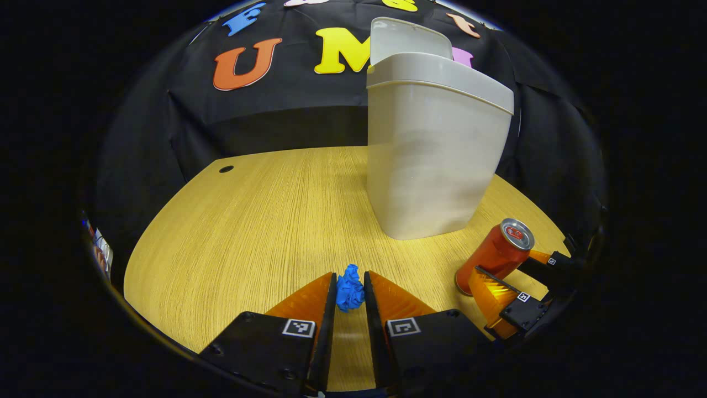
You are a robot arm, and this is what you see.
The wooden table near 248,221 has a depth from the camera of 29.9 cm.
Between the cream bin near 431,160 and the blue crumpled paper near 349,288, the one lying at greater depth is the cream bin.
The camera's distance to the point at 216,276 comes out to 18.7 cm.
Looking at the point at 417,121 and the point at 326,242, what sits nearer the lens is the point at 417,121.
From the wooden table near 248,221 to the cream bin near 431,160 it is 32.5 cm.
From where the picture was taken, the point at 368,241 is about 26.6 cm away.
